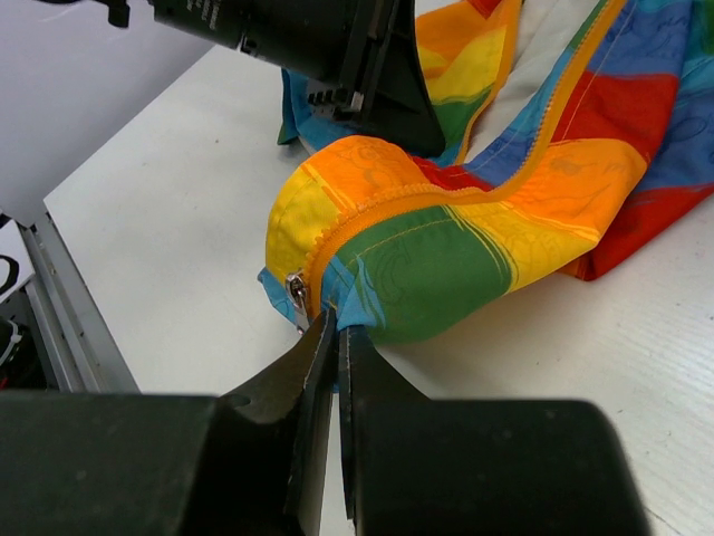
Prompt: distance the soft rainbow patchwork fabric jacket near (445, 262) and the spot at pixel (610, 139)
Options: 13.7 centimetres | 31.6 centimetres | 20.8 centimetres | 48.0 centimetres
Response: 13.7 centimetres

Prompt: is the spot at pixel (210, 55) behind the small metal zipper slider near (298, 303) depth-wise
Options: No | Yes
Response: Yes

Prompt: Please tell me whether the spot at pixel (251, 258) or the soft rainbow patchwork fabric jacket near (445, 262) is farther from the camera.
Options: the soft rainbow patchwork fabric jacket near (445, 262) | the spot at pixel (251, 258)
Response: the spot at pixel (251, 258)

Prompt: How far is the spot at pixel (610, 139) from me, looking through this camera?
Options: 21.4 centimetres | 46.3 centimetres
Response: 21.4 centimetres

